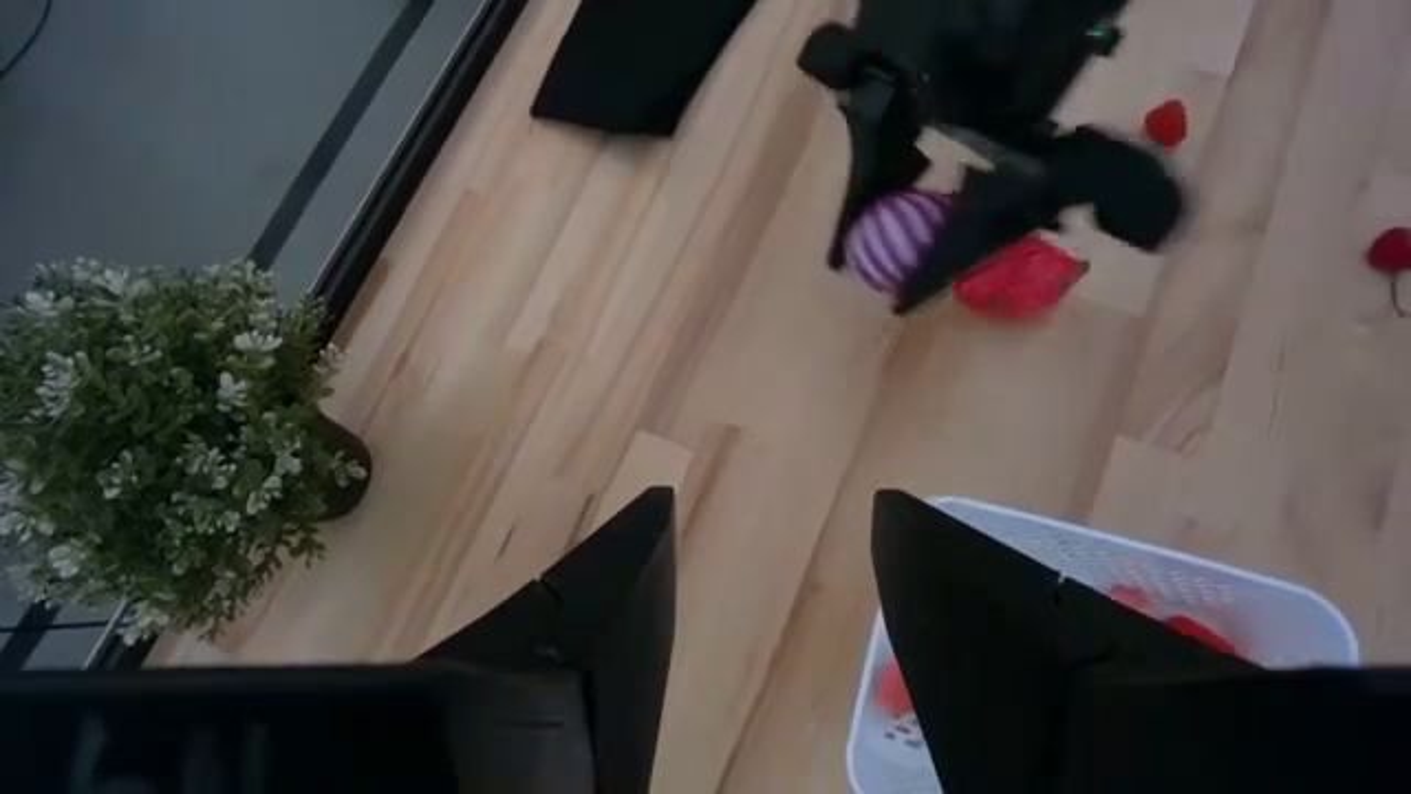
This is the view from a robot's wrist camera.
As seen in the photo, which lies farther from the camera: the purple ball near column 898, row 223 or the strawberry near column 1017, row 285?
The strawberry.
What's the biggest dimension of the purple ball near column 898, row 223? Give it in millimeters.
About 52 mm.
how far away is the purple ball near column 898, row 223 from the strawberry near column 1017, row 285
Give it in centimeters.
About 12.7 cm.
